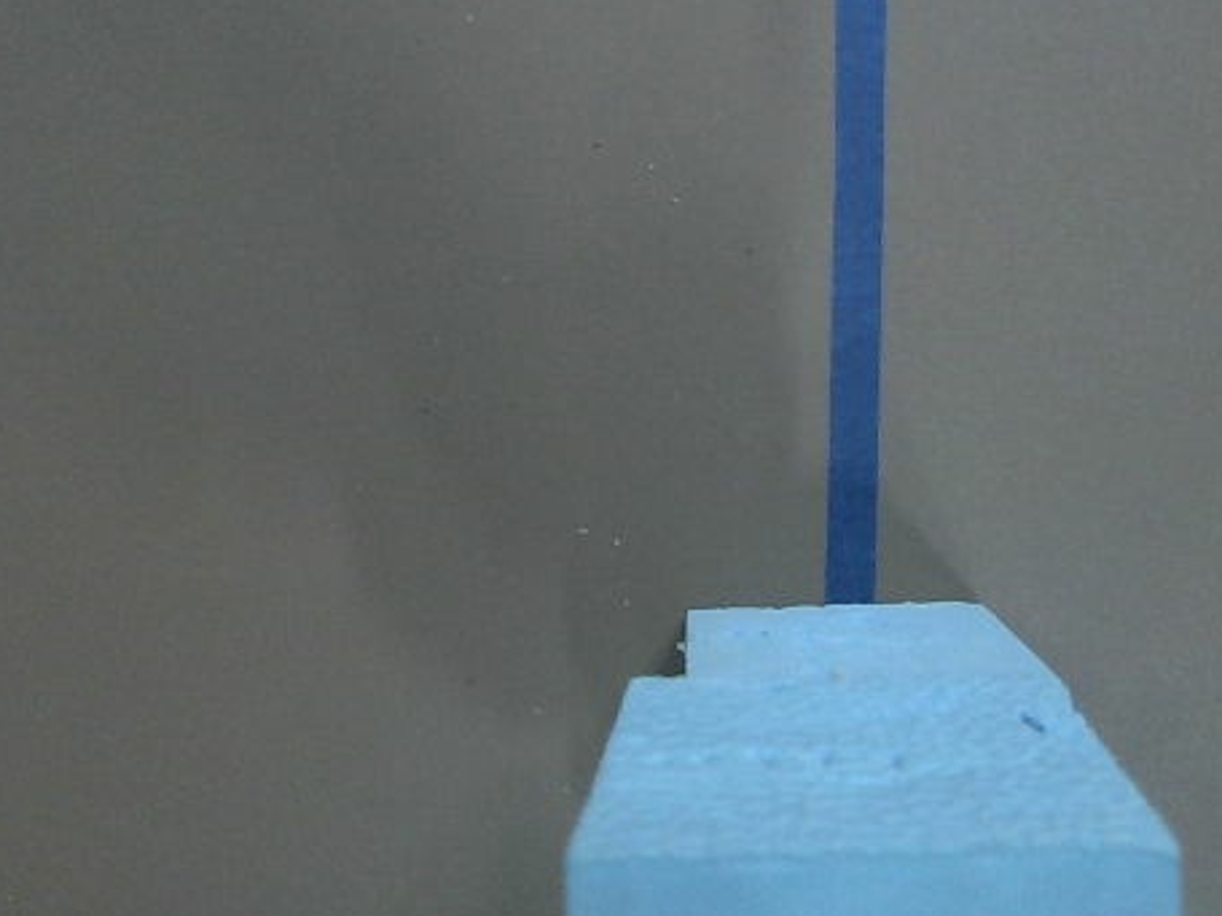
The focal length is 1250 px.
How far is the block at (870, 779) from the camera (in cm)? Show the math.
True size ≈ 5.8 cm
Endpoints: (597, 779), (1126, 779)
Apparent size = 1126 - 597 = 529 px
Depth = focal length × true size / apparent size = 1250 × 5.8 / 529 = 13.7 cm
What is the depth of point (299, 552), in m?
0.246
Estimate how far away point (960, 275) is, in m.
0.249
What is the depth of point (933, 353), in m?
0.249
